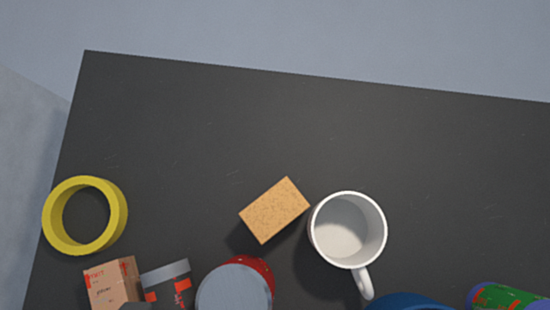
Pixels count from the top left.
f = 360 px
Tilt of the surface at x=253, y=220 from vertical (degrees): 90
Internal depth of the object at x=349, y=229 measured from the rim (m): 0.077
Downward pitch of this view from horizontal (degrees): 80
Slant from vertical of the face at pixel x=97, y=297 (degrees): 90
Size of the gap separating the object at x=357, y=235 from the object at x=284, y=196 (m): 0.007
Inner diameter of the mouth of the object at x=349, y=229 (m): 0.074
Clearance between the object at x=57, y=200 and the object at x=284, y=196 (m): 0.153
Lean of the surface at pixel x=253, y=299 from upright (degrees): 90
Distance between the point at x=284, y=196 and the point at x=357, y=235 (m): 0.120
